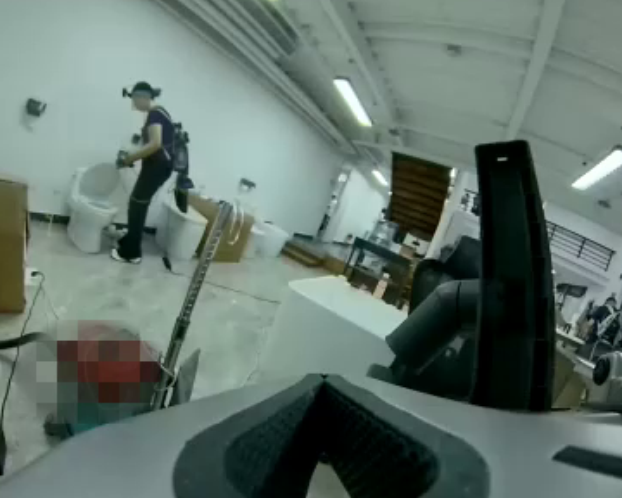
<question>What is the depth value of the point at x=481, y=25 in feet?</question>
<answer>4.8 feet</answer>
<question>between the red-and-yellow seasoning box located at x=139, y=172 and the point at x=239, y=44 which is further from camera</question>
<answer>No red-and-yellow seasoning box visible</answer>
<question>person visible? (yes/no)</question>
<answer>Yes</answer>
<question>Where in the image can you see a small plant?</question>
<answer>Not found</answer>
